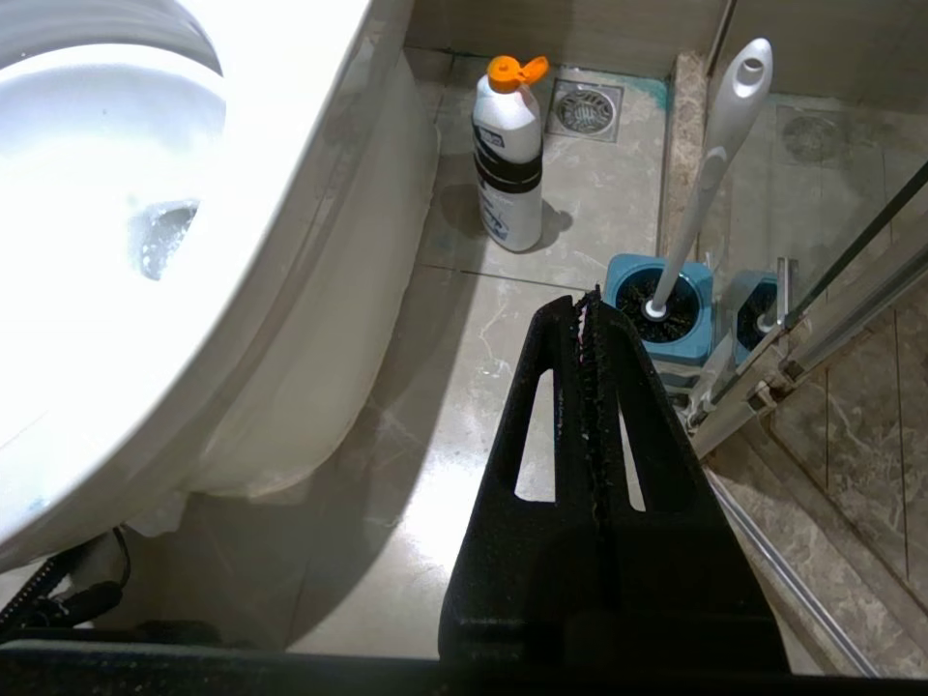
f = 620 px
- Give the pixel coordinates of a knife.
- Not found
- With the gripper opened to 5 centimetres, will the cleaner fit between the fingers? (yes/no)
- No
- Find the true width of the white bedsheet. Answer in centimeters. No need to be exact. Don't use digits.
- No white bedsheet in this image
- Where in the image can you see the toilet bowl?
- <42, 271>
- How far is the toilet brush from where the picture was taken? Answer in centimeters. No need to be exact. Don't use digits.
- Thirty-seven centimetres
